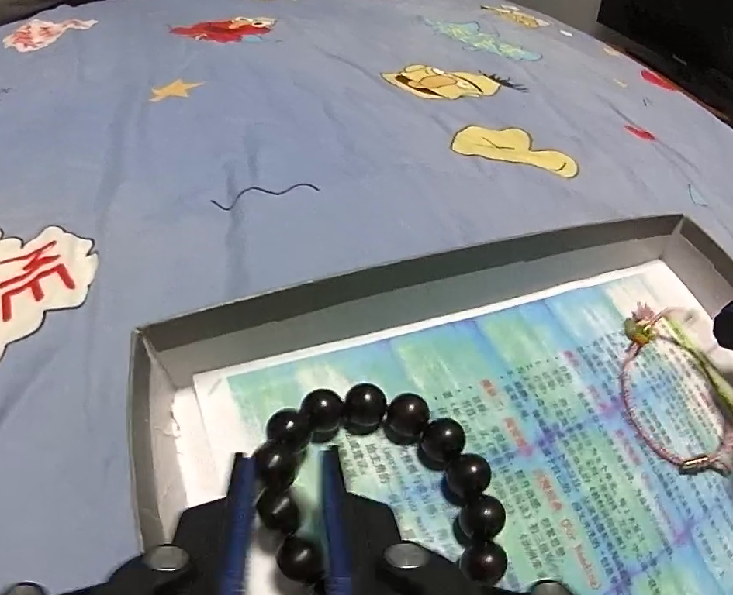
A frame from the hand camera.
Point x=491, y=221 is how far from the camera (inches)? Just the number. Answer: 10.0
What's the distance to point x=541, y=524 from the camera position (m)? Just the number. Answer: 0.141
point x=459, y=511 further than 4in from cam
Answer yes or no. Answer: yes
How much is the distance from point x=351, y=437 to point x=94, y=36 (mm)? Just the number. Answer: 614
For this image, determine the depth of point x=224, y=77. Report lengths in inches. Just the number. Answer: 14.7
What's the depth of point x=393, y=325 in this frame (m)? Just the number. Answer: 0.189
